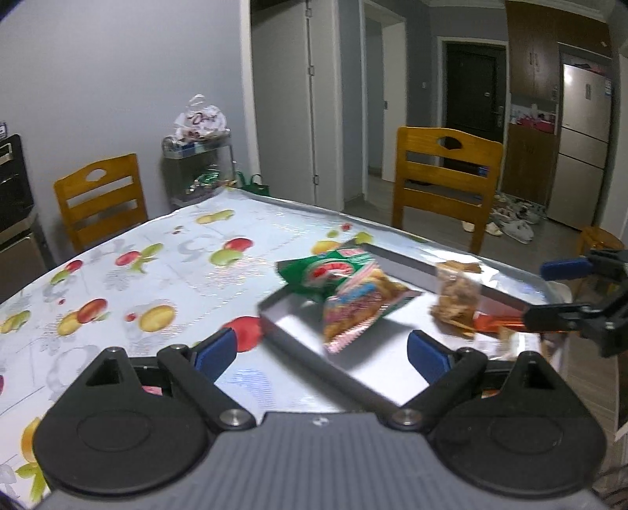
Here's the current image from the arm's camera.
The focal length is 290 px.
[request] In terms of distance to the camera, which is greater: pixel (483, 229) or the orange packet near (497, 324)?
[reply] Pixel (483, 229), I'd say.
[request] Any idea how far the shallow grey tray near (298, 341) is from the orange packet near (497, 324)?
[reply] About 21.5 cm, straight-line.
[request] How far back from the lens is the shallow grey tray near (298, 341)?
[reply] 25.4 cm or so.
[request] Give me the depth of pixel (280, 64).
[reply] 216.6 cm, roughly.
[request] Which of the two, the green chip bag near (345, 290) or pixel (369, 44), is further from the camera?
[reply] Farther: pixel (369, 44)
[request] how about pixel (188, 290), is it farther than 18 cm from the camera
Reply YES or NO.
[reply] YES
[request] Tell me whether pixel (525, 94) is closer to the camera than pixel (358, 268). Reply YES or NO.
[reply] NO
